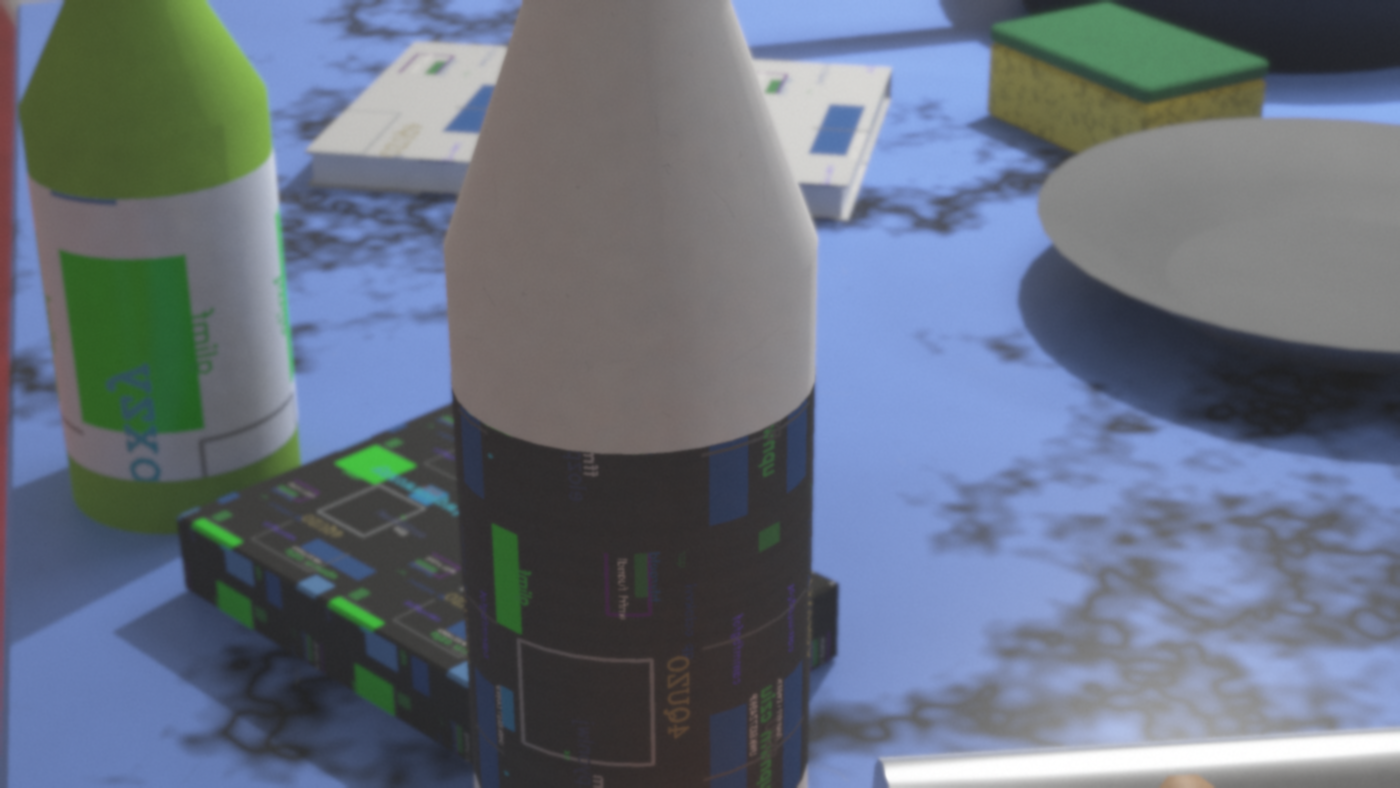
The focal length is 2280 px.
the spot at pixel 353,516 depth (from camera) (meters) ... 0.53
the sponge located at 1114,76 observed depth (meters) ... 0.77
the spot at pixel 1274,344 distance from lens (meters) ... 0.62
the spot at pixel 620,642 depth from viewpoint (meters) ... 0.36
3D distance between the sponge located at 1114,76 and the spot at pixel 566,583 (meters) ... 0.46
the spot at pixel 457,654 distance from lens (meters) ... 0.47
